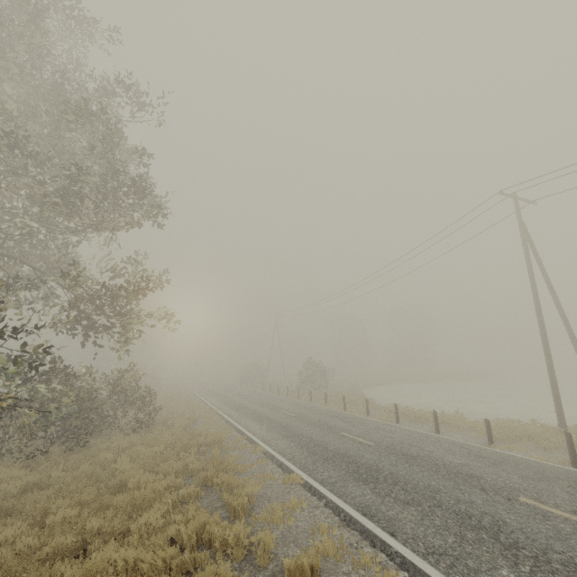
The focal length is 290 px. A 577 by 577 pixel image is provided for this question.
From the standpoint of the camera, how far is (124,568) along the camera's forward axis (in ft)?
16.7

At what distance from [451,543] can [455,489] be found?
2.39 meters

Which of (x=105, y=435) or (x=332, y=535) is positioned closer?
(x=332, y=535)

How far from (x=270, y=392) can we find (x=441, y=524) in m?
29.2

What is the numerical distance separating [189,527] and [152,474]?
4203 millimetres

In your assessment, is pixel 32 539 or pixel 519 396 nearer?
pixel 32 539

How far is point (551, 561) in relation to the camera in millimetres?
4746

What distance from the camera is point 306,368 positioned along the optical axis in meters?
34.2

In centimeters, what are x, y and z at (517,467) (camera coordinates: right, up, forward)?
(691, -541, 872)

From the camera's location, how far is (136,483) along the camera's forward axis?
829 centimetres

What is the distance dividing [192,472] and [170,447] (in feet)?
10.7

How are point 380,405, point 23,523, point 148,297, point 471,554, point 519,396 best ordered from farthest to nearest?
point 148,297 → point 519,396 → point 380,405 → point 23,523 → point 471,554

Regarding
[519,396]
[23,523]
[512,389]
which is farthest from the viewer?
[512,389]

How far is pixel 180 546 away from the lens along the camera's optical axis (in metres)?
5.99

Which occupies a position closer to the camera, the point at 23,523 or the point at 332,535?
the point at 332,535

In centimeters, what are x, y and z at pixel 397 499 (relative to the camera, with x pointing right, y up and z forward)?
(264, -514, 701)

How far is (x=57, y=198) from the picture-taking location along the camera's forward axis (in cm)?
852

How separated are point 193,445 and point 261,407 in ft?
34.0
